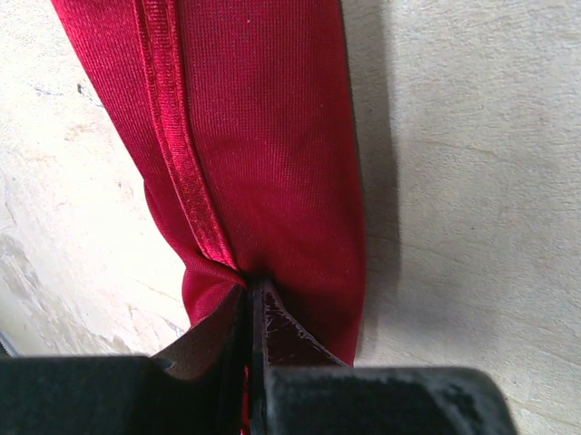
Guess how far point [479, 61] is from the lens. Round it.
3 inches.
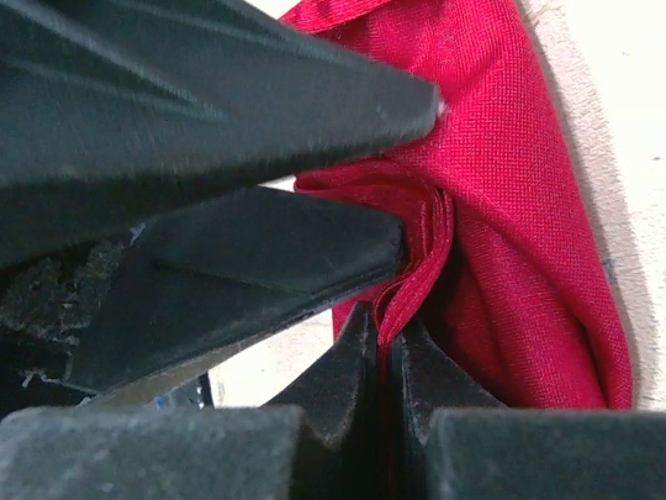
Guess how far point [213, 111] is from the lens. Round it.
3 inches.
